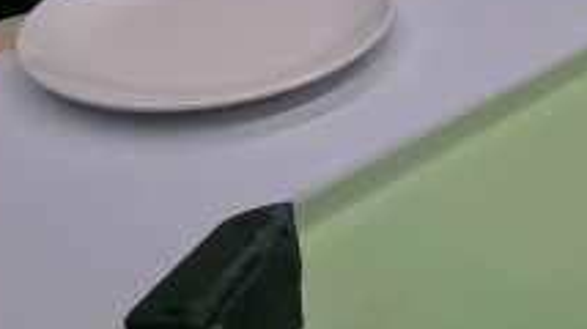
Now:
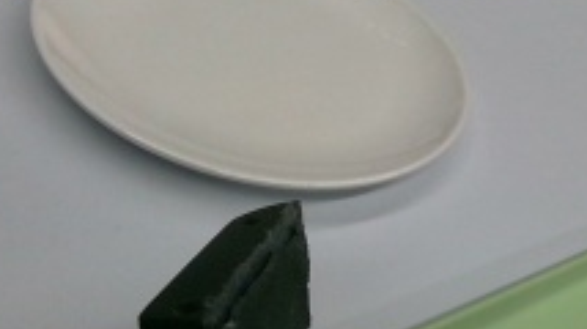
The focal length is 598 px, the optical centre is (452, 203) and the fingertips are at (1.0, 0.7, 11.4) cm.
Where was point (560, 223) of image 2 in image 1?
[510, 72]
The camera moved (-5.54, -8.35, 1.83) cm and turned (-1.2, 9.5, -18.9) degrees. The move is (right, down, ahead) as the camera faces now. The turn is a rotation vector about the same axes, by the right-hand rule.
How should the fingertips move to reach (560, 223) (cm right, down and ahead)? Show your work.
Match in image 1: (510, 72)
Lens distortion: small
Corrected for the turn = (510, 72) rotated by (1.2, -9.5, 18.9) degrees = (454, 70)
Disparity in y = 70 - 223 = -153 px
Pixels from centre = 70 - 203 = -133 px
Depth = (focal length * move down - pixels from centre * move ahead) / disparity = (598 * (-8.35) - (-133) * 1.83) / (-153) = (-4993.3 - (-243.39)) / (-153) = -4749.91 / (-153) = 31.0 cm
Right of the camera = (x - centre x) * depth / focal length = (560 - 452) * 31.0 / 598 = 5.6 cm
Down from the camera = (y - centre y) * depth / focal length = (223 - 203) * 31.0 / 598 = 1.0 cm
From the fingertips = (right, down, depth) - fingertips = (5.6, 1.0, 31.0) - (1.0, 0.7, 11.4) = (4.6, 0.3, 19.6) cm
Between the fingers? no
